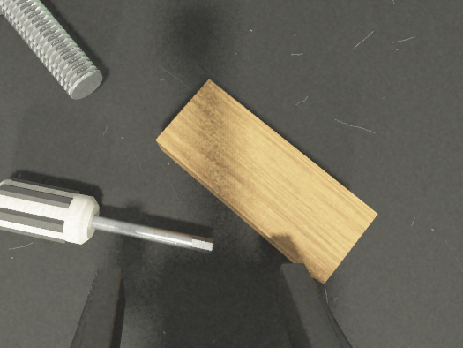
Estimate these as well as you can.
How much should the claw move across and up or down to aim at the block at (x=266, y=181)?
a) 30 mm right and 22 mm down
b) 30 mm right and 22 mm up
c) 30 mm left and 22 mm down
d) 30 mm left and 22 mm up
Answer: b
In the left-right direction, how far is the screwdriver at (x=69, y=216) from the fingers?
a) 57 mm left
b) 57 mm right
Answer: a
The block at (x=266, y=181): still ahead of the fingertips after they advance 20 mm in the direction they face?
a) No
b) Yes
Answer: b
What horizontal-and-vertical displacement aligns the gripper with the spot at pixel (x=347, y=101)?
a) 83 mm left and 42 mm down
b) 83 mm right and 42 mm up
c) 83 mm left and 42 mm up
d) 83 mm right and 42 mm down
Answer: b
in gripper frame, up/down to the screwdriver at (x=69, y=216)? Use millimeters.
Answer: 3 mm up
